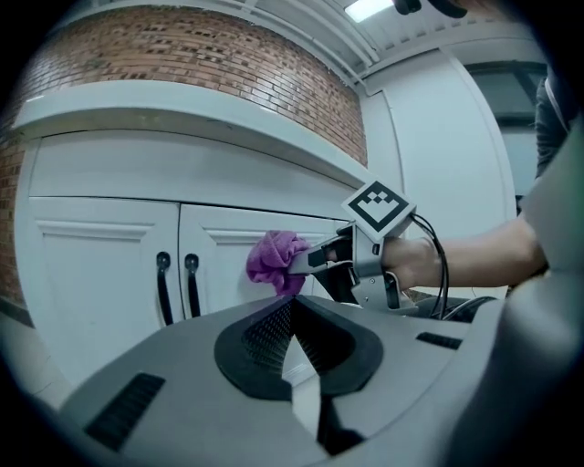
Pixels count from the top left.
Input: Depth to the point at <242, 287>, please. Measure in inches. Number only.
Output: 7.8
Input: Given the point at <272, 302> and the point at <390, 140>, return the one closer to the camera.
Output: point at <272, 302>
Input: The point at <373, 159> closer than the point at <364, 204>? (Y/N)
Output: N
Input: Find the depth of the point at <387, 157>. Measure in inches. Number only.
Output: 46.6
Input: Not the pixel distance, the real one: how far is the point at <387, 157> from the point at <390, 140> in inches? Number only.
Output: 8.2
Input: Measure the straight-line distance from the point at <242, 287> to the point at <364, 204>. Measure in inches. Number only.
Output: 8.2
